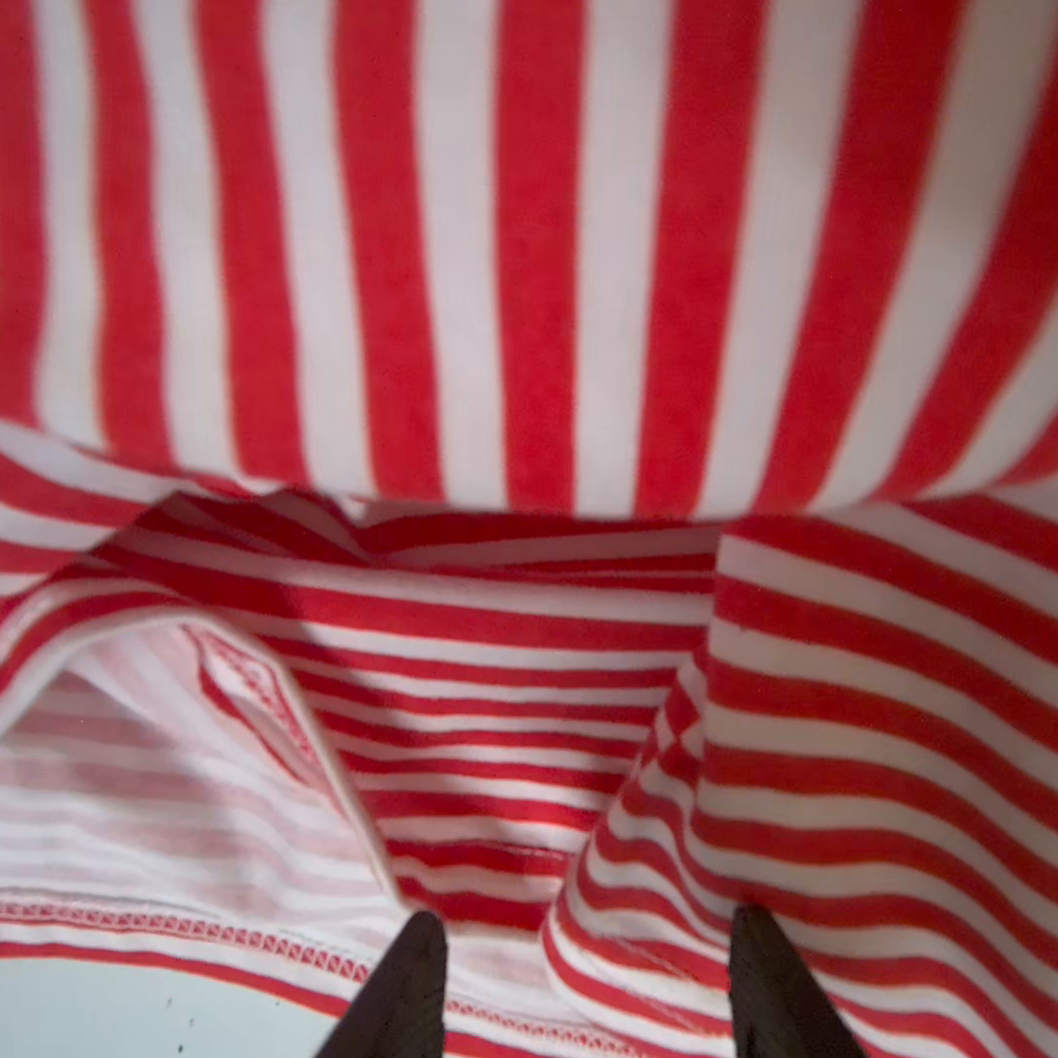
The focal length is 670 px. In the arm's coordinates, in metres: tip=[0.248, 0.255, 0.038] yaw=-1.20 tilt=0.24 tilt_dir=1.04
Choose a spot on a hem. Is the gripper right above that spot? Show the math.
Hem: at (226, 929)
Spot straight below the gripper: (587, 887)
Gap right in the image ~ -0.079 m
Gap up in the image ~ -0.033 m
Image right, in the arm's axes = (cos(yaw), sin(yaw)) = (cos(-1.20), sin(-1.20)) = (0.362, -0.932)
Image up, in the arm's axes = (-sin(yaw), cos(yaw)) = (0.932, 0.362)
Move = gap right * image right + gap up * image up = -0.079 * (0.362, -0.932) + (-0.033) * (0.932, 0.362) = (-0.059, 0.062) m
Target = tip + move = (0.248, 0.255) + (-0.059, 0.062) = (0.189, 0.317) m
Distance to move = sqrt((-0.059)**2 + 0.062**2) = 0.086 m
Lined up (within 0.02 m)? 0.086 >= 0.02, so no
